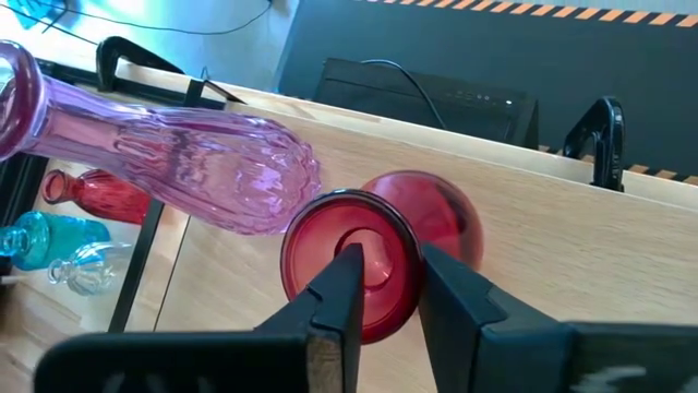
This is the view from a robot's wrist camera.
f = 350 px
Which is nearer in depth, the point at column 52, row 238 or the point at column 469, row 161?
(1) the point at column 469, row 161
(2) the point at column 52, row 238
1
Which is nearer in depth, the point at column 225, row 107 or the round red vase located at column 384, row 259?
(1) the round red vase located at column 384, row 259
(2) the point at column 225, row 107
1
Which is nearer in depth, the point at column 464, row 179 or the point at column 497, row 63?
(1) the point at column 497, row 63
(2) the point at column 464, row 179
2
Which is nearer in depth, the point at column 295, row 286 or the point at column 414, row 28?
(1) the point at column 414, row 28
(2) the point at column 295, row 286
2
